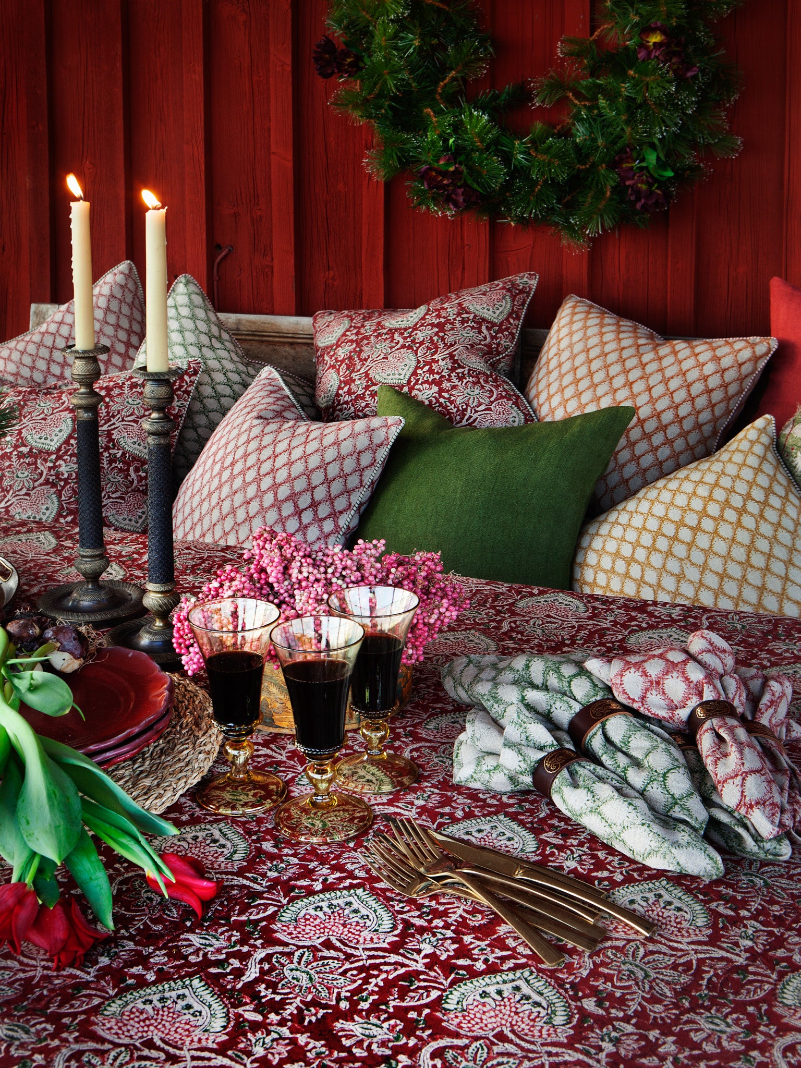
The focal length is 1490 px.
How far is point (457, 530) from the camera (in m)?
1.973
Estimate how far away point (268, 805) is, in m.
1.135
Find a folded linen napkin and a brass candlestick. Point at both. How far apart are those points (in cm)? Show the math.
Folded linen napkin: pixel (575, 790), depth ≈ 111.0 cm
Brass candlestick: pixel (157, 530), depth ≈ 135.8 cm
Difference across the image ≈ 40.2 cm
Depth difference = 135.8 - 111.0 = 24.8 cm
Distance = √(difference across the image² + depth difference²) = √(40.2² + 24.8²) = 47.2 cm
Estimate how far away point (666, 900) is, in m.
1.030
